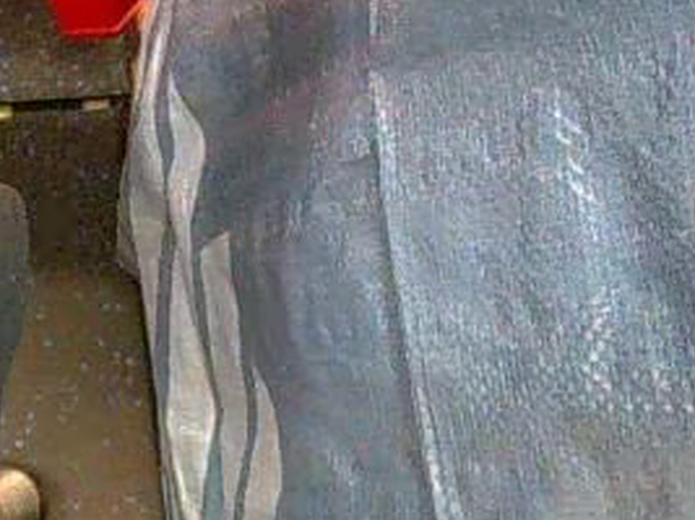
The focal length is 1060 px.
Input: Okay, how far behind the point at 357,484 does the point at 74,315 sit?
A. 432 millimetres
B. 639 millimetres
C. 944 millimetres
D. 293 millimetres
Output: A
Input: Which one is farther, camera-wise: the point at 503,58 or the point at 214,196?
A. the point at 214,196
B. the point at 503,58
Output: A
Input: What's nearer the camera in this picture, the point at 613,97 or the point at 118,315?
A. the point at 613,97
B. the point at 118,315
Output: A
